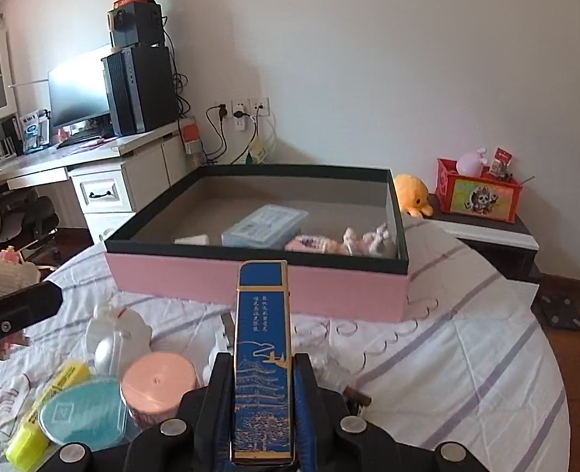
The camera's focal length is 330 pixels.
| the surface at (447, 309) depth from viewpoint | 0.269 metres. |
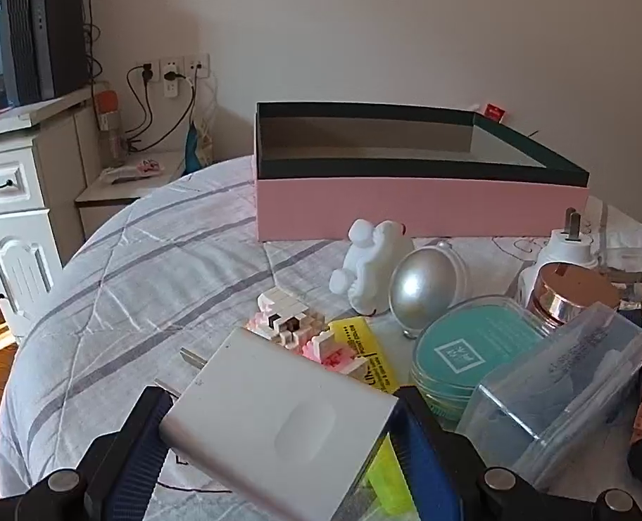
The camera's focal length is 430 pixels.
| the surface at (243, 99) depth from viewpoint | 1.405 metres. |
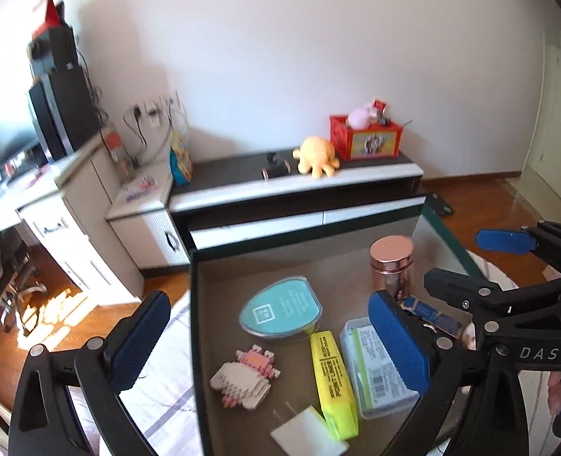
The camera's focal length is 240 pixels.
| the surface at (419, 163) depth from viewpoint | 1.476 metres. |
